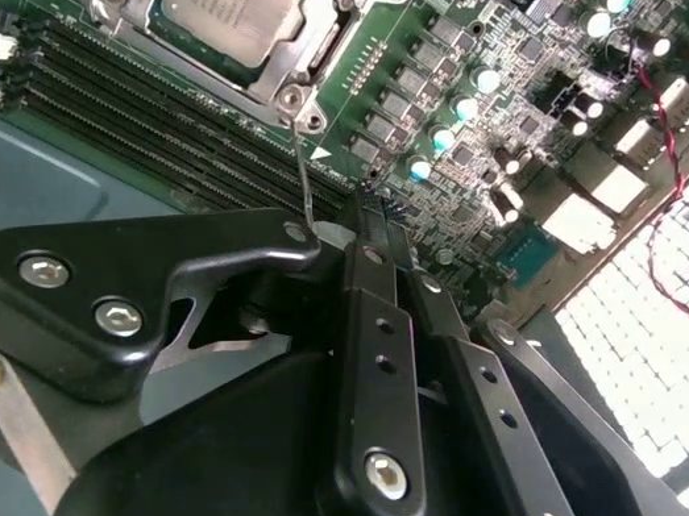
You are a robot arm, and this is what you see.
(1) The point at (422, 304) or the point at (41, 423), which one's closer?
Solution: The point at (41, 423).
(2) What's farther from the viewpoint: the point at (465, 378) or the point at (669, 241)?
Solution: The point at (669, 241).
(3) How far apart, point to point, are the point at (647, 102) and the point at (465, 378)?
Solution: 6.3 inches.
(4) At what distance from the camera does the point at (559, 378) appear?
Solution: 4.3 inches.
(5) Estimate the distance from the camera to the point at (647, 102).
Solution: 7.6 inches.
